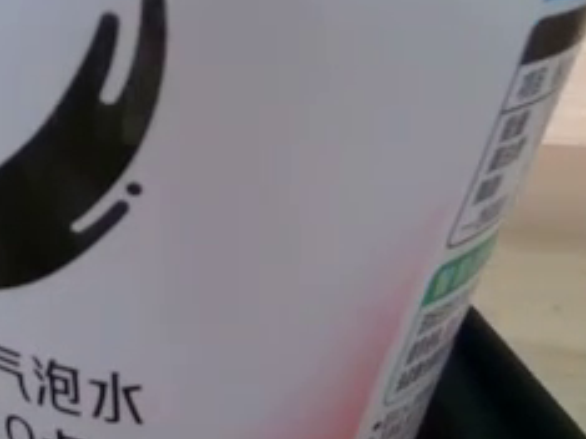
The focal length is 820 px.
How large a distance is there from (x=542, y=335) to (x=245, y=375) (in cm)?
27.7

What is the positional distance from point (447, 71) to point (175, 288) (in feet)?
0.08

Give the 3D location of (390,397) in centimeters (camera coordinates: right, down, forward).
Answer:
(0.9, 1.7, 7.9)

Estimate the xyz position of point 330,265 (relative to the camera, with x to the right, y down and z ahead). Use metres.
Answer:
(0.003, 0.004, 0.066)

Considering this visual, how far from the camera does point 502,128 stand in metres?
0.07

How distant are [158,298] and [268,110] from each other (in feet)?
0.06

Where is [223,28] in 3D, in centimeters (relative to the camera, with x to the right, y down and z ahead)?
(-0.5, -1.3, 5.5)

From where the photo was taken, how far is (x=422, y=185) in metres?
0.07

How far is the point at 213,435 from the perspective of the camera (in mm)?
71

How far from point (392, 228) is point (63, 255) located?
0.03 m

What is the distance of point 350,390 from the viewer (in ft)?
0.24

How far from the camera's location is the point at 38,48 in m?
0.06

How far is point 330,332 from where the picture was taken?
69 mm

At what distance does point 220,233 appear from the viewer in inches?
2.45

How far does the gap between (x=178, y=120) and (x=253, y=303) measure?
0.054ft

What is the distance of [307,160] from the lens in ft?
0.20

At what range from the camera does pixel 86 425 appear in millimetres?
70

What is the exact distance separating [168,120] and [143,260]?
0.038 feet
